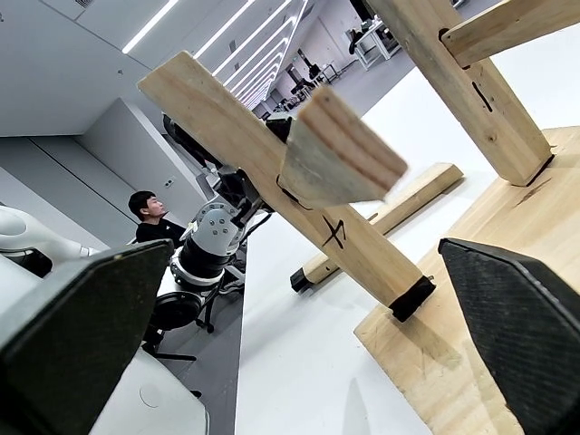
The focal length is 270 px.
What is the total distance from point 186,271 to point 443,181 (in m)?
0.325

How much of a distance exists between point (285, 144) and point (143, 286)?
0.129 meters

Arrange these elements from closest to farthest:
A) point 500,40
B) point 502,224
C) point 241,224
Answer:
point 500,40, point 502,224, point 241,224

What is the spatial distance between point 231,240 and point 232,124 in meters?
0.188

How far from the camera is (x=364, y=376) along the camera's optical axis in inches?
8.46

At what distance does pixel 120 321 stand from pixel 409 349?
0.548 feet

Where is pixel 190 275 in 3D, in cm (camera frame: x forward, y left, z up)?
(35.2, 14.1, -5.6)

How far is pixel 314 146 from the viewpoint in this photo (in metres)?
0.079

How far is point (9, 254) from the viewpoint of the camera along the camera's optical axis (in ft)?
0.864

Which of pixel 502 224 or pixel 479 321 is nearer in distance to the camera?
pixel 479 321

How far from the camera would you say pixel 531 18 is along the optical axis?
139 millimetres

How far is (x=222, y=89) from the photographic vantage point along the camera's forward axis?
0.172m

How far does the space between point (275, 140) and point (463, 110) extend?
0.443ft

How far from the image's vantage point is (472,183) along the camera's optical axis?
287 mm

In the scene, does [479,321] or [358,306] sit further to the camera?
[358,306]

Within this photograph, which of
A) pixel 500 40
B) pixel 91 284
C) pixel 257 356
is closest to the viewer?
pixel 91 284

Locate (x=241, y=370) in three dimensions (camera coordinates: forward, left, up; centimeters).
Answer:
(34.6, 7.5, -17.4)

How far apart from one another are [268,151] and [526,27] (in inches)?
6.21

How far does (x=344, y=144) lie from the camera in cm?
7.3

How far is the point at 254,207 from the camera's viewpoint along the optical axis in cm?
21.0

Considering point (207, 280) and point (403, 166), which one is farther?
point (207, 280)

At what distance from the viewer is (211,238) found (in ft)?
1.101

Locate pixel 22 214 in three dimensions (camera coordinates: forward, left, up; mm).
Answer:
(291, 297, 18)
